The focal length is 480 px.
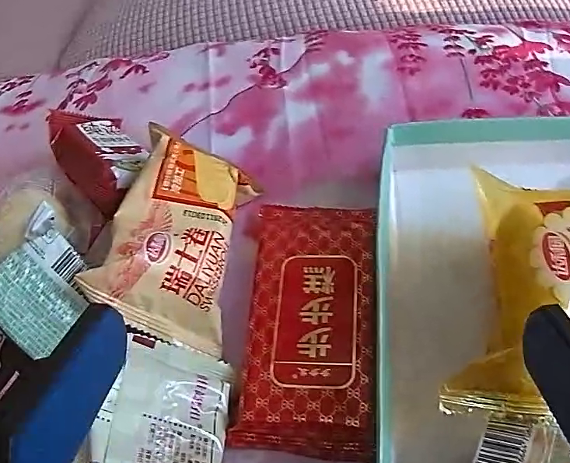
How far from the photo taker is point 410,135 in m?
0.218

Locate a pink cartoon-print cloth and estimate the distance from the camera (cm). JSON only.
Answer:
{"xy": [324, 82], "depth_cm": 28.5}

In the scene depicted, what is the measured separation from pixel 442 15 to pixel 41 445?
38.0cm

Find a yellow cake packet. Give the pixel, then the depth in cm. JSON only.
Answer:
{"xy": [550, 261], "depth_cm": 13.9}

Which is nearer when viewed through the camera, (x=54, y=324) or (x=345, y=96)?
(x=54, y=324)

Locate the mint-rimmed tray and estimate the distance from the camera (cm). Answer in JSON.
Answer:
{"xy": [384, 261], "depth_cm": 17.9}

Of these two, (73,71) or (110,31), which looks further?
(110,31)

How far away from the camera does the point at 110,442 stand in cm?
14.7

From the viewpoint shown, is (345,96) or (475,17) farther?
(475,17)

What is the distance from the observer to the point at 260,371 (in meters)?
0.180

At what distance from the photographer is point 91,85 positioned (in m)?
0.330

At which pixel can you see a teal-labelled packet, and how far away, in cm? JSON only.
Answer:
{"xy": [33, 292], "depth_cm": 18.5}

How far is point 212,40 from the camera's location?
0.368m

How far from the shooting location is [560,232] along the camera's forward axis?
0.475ft

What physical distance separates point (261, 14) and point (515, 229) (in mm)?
293

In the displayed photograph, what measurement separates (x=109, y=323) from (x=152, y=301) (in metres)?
0.086

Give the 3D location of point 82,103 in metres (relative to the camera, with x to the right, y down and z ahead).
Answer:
(-0.150, -0.089, 0.318)

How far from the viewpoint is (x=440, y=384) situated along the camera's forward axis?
17.1cm

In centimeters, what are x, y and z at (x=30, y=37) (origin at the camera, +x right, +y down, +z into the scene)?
(-29.7, -21.1, 46.0)

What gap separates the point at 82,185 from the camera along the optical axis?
0.777 ft

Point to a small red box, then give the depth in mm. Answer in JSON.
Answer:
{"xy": [91, 156], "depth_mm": 230}

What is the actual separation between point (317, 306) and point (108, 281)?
8.5cm
